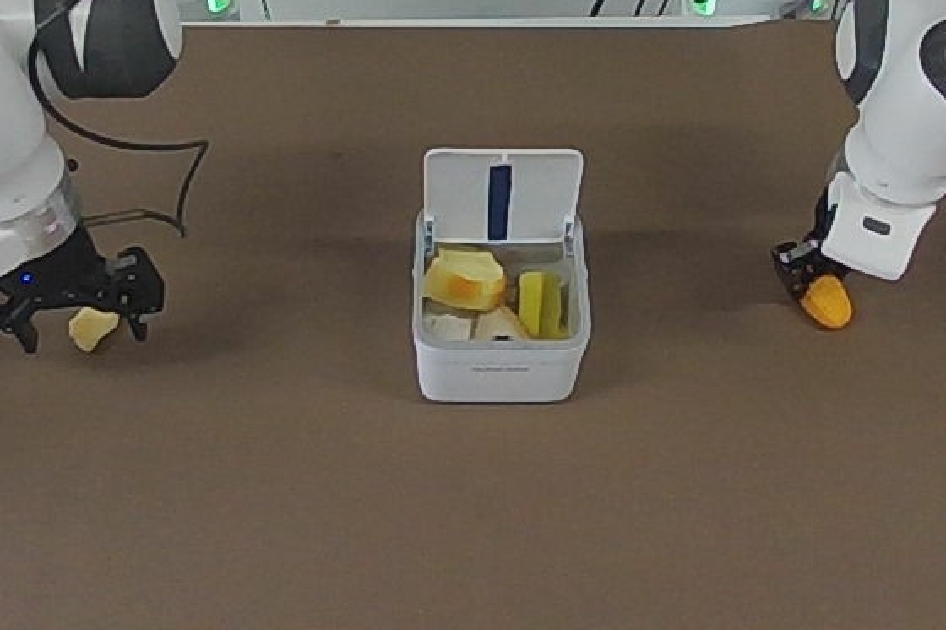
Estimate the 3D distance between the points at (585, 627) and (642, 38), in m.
0.69
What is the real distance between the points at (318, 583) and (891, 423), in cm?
53.2
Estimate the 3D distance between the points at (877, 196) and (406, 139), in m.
0.51
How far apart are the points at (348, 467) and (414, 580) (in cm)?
11.7
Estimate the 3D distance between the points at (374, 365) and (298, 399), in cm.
7.7
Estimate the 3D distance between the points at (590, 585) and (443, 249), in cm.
31.9
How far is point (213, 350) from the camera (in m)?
0.98
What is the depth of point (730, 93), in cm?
118.8
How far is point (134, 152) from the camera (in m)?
1.12
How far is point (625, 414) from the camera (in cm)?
95.2
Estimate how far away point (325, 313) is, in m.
1.01
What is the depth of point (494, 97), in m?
1.18
